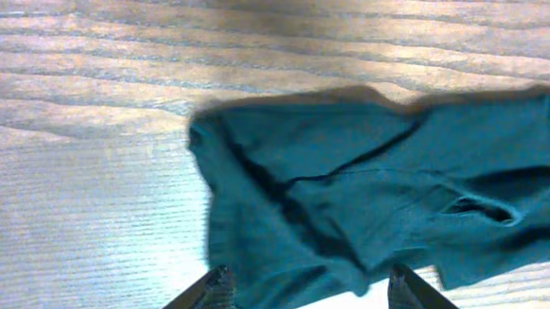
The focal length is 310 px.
aligned with the dark garment at (358, 188) within 3.1 cm? Reply YES or NO.
NO
How far should I advance the hand so its fingertips are level with the dark garment at (358, 188)? (Unit: centimeters)
11.9
